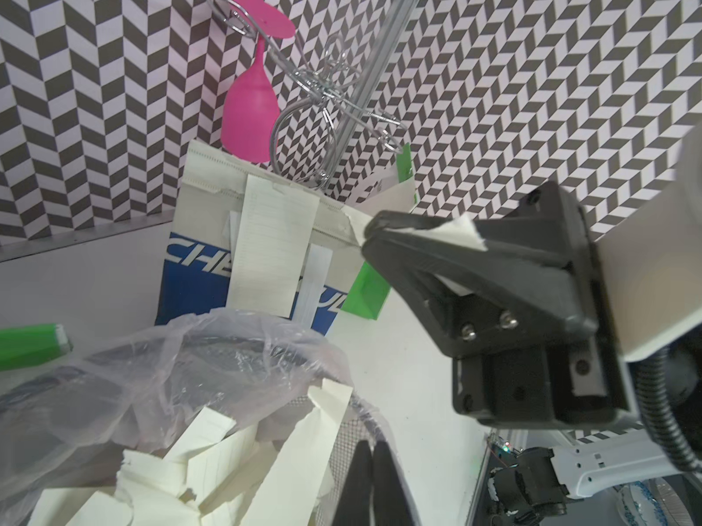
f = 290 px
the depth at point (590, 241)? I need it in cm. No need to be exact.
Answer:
The camera is separated from point (590, 241) by 13 cm.
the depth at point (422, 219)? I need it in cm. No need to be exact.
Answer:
The camera is separated from point (422, 219) by 11 cm.
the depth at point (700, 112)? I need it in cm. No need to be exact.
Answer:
The camera is separated from point (700, 112) by 45 cm.
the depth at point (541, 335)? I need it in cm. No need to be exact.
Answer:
The camera is separated from point (541, 335) by 10 cm.
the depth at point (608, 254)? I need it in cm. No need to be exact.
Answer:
The camera is separated from point (608, 254) by 12 cm.
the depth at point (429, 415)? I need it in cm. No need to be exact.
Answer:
The camera is separated from point (429, 415) by 55 cm.
